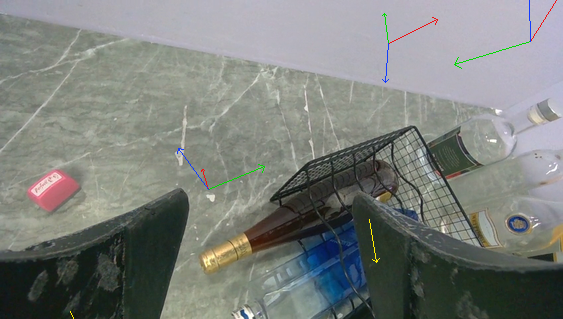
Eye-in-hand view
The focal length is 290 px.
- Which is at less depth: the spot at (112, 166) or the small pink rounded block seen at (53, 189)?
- the small pink rounded block seen at (53, 189)
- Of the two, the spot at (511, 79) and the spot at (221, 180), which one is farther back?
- the spot at (511, 79)
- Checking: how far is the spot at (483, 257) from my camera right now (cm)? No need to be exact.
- 7 cm
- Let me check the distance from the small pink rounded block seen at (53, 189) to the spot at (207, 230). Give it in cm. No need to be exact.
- 18 cm
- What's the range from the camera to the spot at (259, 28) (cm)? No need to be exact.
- 49 cm
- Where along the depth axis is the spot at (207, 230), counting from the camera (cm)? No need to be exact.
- 40 cm
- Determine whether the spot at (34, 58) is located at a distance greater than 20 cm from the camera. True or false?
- true
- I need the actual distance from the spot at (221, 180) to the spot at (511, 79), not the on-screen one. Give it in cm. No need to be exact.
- 74 cm
